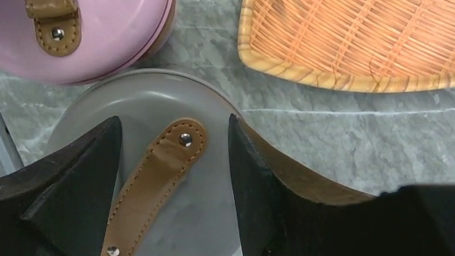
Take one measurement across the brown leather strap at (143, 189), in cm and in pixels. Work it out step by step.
True size ≈ 1.9 cm
Edges: (128, 179), (163, 203)
Apparent size = sqrt((163 - 128)^2 + (203 - 179)^2) = 42 px
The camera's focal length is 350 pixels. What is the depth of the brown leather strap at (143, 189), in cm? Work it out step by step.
Distance = focal length * true size / apparent size = 350 * 1.9 / 42 = 15.8 cm
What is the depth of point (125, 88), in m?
0.155
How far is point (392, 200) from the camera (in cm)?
3.6
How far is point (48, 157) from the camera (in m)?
0.099
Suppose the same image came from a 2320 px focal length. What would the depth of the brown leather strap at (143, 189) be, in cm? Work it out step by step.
Distance = focal length * true size / apparent size = 2320 * 1.9 / 42 = 105.0 cm
